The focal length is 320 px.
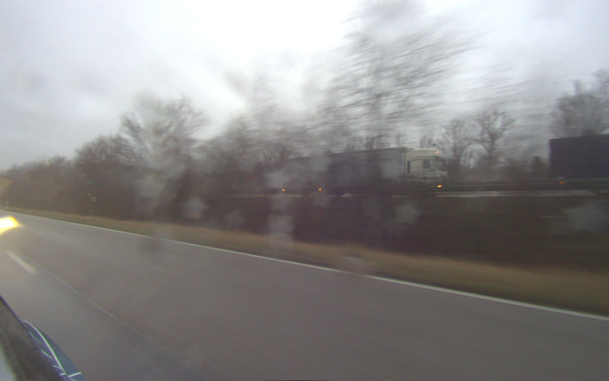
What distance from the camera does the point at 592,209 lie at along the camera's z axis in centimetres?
1074

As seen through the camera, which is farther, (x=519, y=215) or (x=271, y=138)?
(x=271, y=138)

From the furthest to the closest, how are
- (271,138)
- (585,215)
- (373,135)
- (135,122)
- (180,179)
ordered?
(135,122) > (180,179) > (373,135) > (271,138) > (585,215)

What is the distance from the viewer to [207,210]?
17.1m

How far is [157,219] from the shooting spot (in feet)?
66.4

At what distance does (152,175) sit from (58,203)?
25.5m

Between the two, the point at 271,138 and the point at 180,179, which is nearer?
the point at 271,138

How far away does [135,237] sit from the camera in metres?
12.1

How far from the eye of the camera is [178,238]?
11.2 metres

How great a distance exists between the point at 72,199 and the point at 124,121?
11.3 m

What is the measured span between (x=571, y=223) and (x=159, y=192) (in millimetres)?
21371

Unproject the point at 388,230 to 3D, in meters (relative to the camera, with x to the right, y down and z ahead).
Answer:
(2.94, 1.32, 10.47)

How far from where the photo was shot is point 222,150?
16.1 metres

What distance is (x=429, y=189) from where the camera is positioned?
10499mm

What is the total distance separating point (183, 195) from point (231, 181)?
7.97 meters

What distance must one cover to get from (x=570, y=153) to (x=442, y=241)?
6.29 metres

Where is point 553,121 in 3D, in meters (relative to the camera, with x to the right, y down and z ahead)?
(8.52, -2.22, 10.63)

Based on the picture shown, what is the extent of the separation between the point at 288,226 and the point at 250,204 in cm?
359

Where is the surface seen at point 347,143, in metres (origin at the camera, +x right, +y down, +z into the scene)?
(1.89, -1.75, 12.52)

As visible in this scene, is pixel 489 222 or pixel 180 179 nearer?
pixel 489 222

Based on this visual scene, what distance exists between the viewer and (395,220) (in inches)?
410

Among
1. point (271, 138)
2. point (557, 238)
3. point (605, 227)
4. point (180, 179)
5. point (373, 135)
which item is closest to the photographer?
point (557, 238)

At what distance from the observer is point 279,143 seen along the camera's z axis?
611 inches
